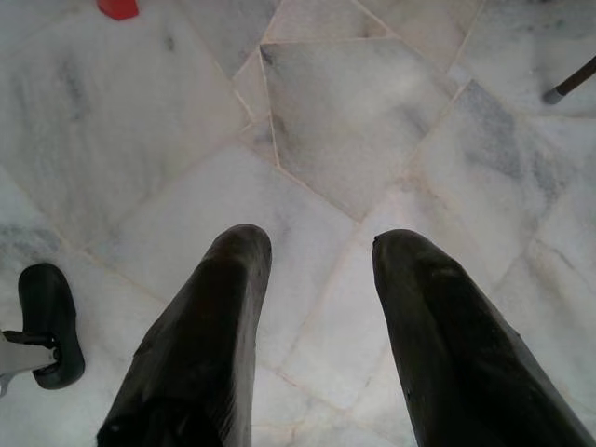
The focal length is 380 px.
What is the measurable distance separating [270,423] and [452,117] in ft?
2.047

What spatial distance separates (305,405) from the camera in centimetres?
64.7

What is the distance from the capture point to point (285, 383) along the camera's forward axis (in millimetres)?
644

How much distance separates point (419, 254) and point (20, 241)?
70.2 cm

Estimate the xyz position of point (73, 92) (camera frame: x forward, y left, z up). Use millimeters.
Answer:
(616, 361, 204)

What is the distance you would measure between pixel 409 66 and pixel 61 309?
707 mm

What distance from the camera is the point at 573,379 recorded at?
0.708m

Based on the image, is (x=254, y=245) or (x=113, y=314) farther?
(x=113, y=314)

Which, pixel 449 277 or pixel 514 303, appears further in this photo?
pixel 514 303

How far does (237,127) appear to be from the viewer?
63.9 centimetres

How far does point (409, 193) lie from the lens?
67.0 cm

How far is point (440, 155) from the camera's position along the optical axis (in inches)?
26.63

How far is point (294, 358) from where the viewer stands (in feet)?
2.116

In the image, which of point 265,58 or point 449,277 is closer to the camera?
point 449,277

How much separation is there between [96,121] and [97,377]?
418mm

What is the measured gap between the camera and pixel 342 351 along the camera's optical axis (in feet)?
2.142

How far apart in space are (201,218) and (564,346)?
0.713 m

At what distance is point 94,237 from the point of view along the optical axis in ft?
2.020

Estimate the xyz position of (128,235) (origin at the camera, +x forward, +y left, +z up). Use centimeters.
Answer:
(62.1, 27.3, -2.8)

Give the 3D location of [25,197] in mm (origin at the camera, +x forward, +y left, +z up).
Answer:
(606, 430, 32)

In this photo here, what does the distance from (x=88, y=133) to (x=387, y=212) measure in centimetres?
52.0
